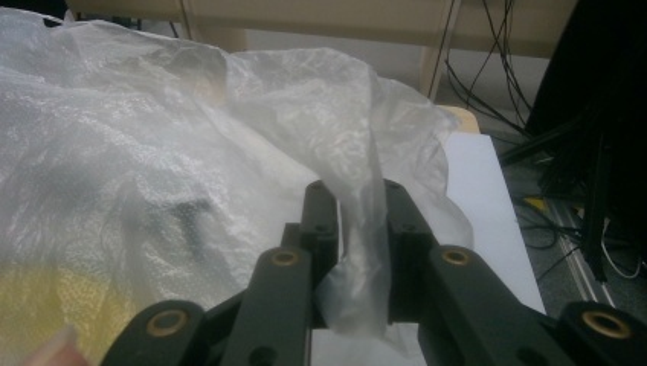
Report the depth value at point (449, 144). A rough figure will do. ~361 millimeters.
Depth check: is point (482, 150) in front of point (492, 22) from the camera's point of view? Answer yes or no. Yes.
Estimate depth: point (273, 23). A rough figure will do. ~1546 millimeters.
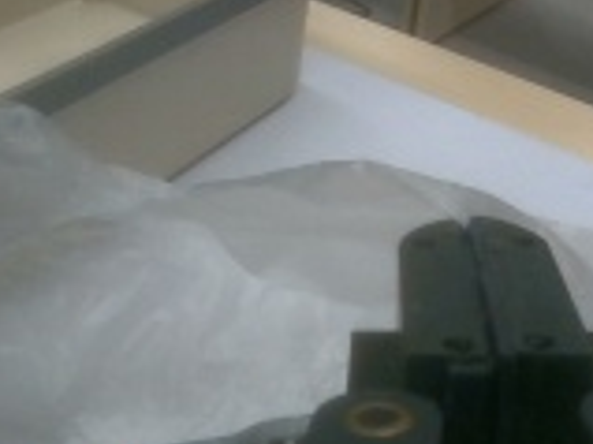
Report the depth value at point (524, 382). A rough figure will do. ~76 millimeters.
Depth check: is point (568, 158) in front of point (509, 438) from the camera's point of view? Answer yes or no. No.
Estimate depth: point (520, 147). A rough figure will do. ~443 millimeters.
